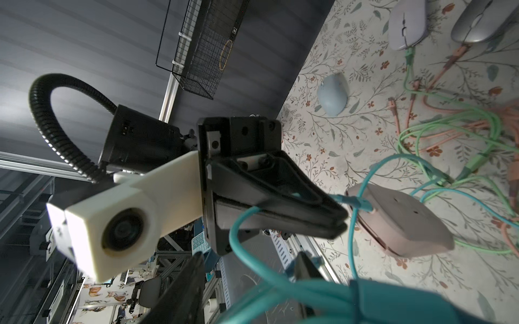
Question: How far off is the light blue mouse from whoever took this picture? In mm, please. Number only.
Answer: 445

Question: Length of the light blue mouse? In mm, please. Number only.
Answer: 102

